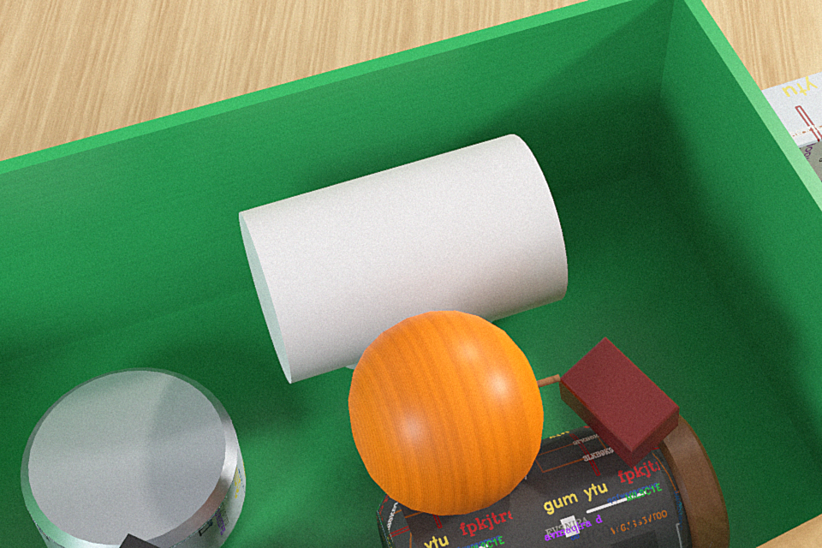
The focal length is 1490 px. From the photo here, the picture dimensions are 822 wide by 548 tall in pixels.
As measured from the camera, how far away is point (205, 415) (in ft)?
1.931

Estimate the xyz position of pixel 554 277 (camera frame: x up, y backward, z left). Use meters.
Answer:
(-0.001, -0.570, -0.055)

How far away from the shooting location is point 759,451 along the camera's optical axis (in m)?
0.611

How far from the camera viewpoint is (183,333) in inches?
25.74

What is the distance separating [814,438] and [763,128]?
0.429ft

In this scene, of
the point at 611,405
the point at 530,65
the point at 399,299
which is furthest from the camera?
the point at 530,65

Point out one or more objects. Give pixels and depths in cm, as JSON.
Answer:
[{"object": "can", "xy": [134, 464], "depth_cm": 57.7}]

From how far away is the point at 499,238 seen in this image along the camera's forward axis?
55.7cm

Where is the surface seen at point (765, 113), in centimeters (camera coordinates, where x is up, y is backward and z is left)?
(6.1, -56.3, -13.4)

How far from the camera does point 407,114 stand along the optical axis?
609mm

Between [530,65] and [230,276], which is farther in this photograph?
[230,276]

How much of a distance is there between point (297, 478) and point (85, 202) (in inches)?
5.55

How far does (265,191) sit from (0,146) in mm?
179

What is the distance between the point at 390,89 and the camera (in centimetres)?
59.3

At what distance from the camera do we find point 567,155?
66.7 centimetres

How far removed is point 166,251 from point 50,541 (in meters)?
0.130

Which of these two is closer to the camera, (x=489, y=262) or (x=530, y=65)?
(x=489, y=262)

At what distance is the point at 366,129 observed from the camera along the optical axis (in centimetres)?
60.8
